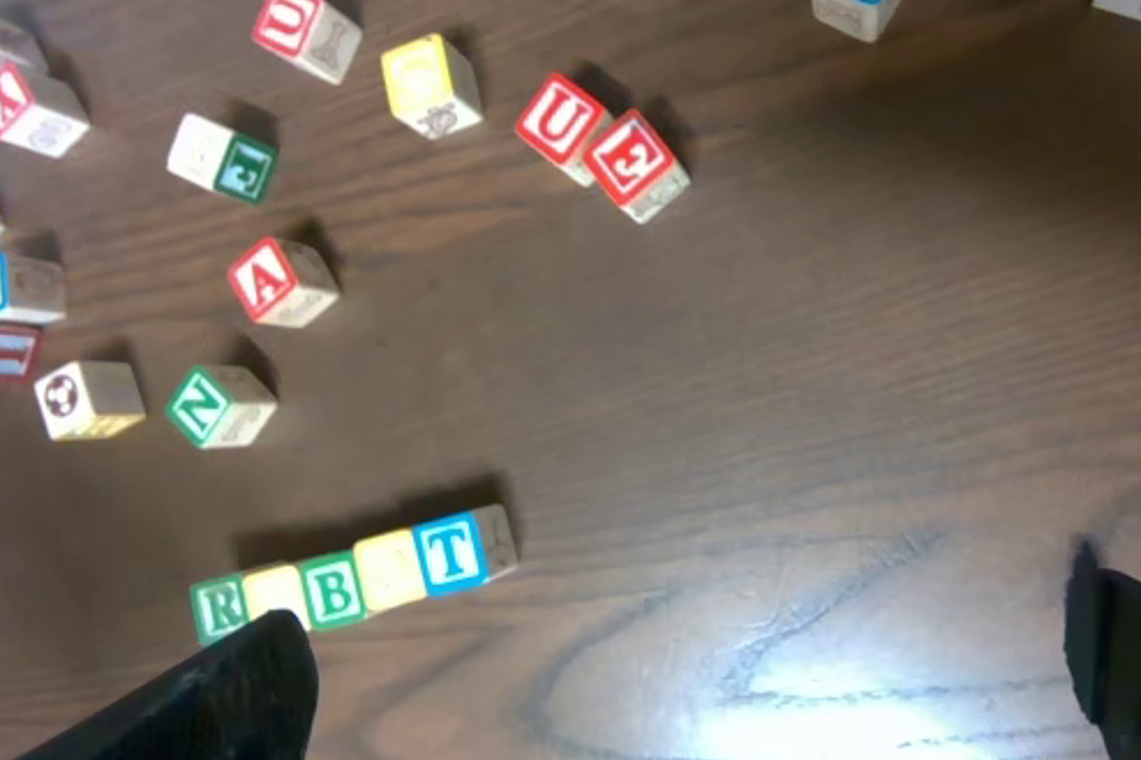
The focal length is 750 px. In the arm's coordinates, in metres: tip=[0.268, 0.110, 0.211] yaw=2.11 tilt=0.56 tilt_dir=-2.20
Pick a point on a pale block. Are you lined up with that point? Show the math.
Pale block: pixel (88, 396)
Going straight down, the gripper lands at: (806, 520)
Offset right in the picture: about -0.340 m
Offset up in the picture: about 0.052 m
Picture right, in the arm's axes = (cos(yaw), sin(yaw)) = (cos(2.11), sin(2.11)) = (-0.513, 0.858)
Picture up, in the arm's axes = (-sin(yaw), cos(yaw)) = (-0.858, -0.513)
Move = offset right * picture right + offset up * picture up = -0.340 * (-0.513, 0.858) + 0.052 * (-0.858, -0.513) = (0.130, -0.318) m
New position = tip + move = (0.268, 0.110) + (0.130, -0.318) = (0.398, -0.208) m
Distance to move = sqrt(0.130^2 + (-0.318)^2) = 0.344 m
Lined up (within 0.02 m)? 0.344 >= 0.02, so no
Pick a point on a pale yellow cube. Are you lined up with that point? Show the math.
Pale yellow cube: pixel (391, 578)
Going straight down, the gripper lands at: (806, 520)
Offset right in the picture: about -0.171 m
Offset up in the picture: about -0.027 m
Picture right, in the arm's axes = (cos(yaw), sin(yaw)) = (cos(2.11), sin(2.11)) = (-0.513, 0.858)
Picture up, in the arm's axes = (-sin(yaw), cos(yaw)) = (-0.858, -0.513)
Move = offset right * picture right + offset up * picture up = -0.171 * (-0.513, 0.858) + (-0.027) * (-0.858, -0.513) = (0.111, -0.133) m
New position = tip + move = (0.268, 0.110) + (0.111, -0.133) = (0.379, -0.023) m
Distance to move = sqrt(0.111^2 + (-0.133)^2) = 0.173 m
Lined up (within 0.02 m)? 0.173 >= 0.02, so no
